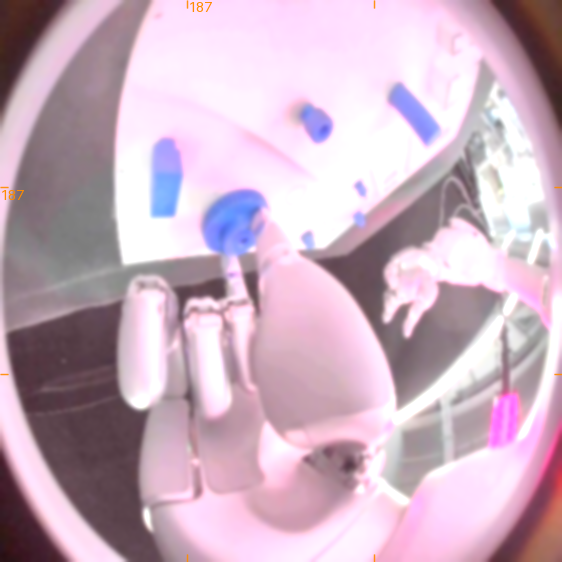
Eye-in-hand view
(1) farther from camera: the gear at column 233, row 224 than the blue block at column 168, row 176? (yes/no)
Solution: yes
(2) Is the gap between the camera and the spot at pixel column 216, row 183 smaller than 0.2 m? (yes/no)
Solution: yes
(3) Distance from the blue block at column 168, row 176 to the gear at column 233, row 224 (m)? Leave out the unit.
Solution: 0.071
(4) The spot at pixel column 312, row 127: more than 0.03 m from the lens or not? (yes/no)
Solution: yes
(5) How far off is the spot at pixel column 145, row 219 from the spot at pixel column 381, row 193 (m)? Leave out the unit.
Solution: 0.326
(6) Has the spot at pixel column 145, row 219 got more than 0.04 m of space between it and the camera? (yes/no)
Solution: yes
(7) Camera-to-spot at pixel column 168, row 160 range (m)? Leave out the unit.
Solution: 0.050
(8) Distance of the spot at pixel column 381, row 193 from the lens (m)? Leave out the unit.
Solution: 0.230
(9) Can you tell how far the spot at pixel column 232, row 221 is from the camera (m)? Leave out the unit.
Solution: 0.120
